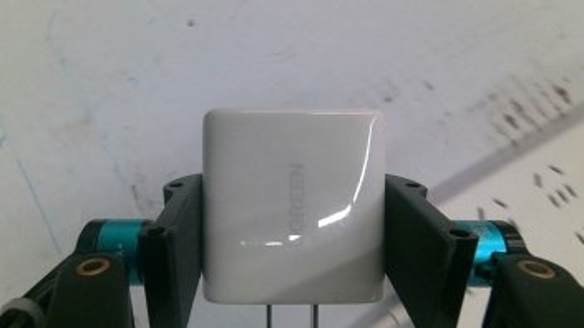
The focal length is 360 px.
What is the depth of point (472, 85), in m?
0.252
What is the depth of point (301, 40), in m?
0.255
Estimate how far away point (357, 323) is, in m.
0.213
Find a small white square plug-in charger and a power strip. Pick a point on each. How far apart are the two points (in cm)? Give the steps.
Small white square plug-in charger: pixel (294, 164), depth ≈ 9.5 cm
Power strip: pixel (545, 192), depth ≈ 20.6 cm
Difference across the image ≈ 15.6 cm
Depth difference = 20.6 − 9.5 = 11.1 cm
Distance = √(difference across the image² + depth difference²) = √(15.6² + 11.1²) = 19.1 cm
